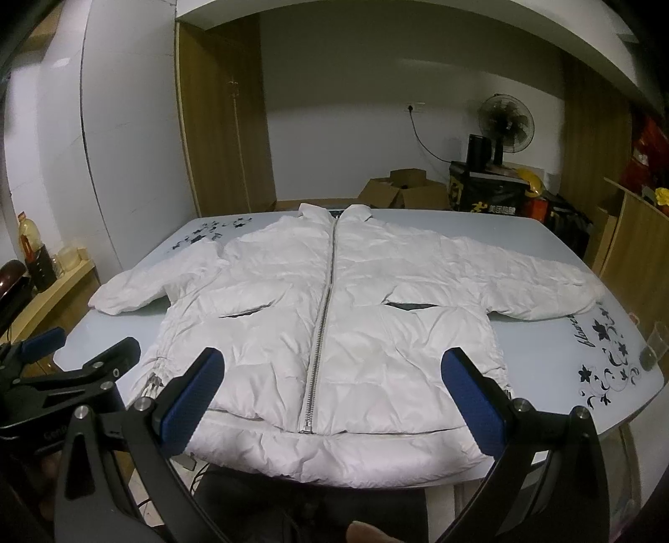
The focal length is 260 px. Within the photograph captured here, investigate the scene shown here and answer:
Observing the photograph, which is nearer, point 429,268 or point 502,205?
point 429,268

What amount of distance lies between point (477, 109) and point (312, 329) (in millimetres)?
2200

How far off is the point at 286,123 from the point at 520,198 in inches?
75.41

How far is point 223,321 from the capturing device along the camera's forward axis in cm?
38.0

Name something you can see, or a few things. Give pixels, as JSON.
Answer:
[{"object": "glass", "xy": [652, 347]}]

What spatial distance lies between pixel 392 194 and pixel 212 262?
1219 millimetres

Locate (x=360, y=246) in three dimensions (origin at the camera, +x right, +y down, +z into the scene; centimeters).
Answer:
(6.3, -7.3, 56.6)

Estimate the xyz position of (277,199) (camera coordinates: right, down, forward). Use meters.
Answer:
(-0.501, -0.723, 2.209)

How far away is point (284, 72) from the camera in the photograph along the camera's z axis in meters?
1.562

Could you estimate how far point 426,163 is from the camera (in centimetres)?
185.0

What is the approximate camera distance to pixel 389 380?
265mm

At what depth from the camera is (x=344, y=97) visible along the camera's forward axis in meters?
1.650

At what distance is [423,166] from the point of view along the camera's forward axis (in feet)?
6.120

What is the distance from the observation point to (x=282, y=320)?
13.49 inches

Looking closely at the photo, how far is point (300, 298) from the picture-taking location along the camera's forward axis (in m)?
0.381

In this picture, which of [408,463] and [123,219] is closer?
[408,463]

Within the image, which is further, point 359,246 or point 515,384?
point 359,246

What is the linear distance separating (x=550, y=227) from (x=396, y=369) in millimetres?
2080
